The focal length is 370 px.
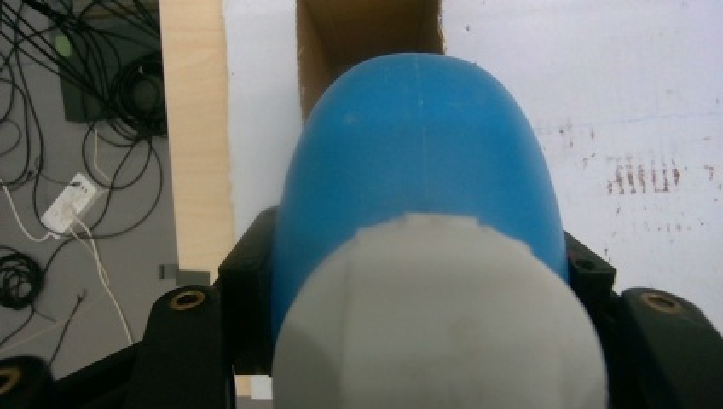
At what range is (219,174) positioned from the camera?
1.417ft

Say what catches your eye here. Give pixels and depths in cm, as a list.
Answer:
- white cap (439, 314): 5.8 cm
- bottle (418, 162): 7.6 cm

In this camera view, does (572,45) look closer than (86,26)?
Yes

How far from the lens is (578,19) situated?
0.365 m

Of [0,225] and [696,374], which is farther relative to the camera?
[0,225]

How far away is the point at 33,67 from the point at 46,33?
0.382ft

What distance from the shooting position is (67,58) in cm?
109.9

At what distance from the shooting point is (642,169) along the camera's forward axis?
1.205ft

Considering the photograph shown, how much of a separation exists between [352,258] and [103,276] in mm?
1387

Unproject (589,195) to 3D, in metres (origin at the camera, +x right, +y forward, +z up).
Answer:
(0.231, 0.374, 0.010)

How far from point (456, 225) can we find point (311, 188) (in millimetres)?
33

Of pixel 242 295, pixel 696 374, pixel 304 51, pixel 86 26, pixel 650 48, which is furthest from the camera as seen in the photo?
pixel 86 26

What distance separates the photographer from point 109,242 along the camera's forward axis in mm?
1152

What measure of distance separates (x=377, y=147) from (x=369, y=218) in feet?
0.052

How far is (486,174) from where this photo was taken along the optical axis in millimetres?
77

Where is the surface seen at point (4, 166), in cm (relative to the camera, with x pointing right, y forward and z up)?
(-113.9, 117.2, 12.5)

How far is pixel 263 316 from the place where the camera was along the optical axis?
8.5 cm

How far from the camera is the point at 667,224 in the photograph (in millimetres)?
369
